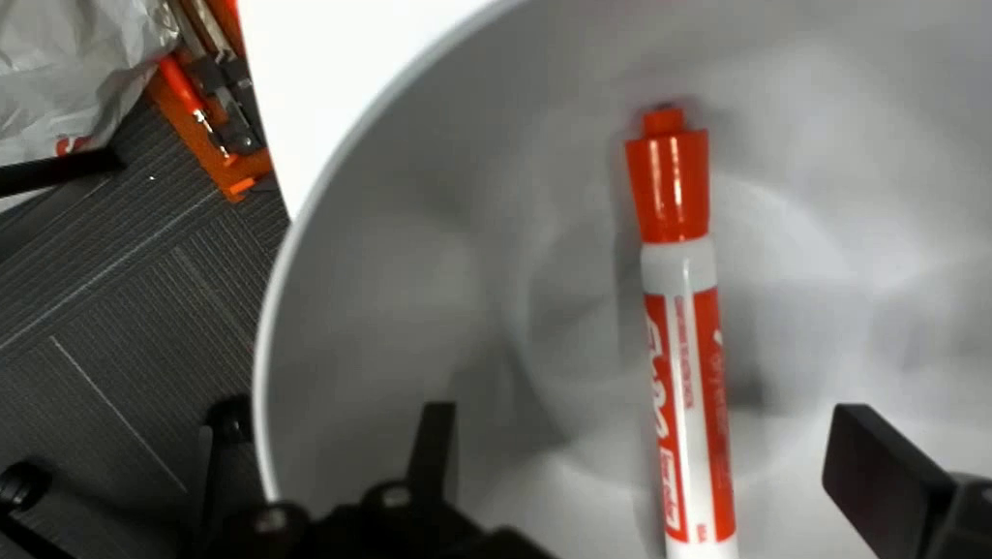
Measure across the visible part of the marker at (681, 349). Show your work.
Real span ~ 1.7 cm
Edge pixels: (650, 352), (722, 346)
Span in pixels = sqrt((722 - 650)**2 + (352 - 346)**2) = 72 px
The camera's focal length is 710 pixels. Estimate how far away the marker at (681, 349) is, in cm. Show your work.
Distance from the camera = focal length * real span / span in pixels = 710 * 1.7 / 72 = 16.8 cm
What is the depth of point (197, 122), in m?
0.873
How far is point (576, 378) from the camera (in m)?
0.194
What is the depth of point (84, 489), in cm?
108.8
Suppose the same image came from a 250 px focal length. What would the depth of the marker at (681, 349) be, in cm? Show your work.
Distance from the camera = focal length * real span / span in pixels = 250 * 1.7 / 72 = 5.9 cm
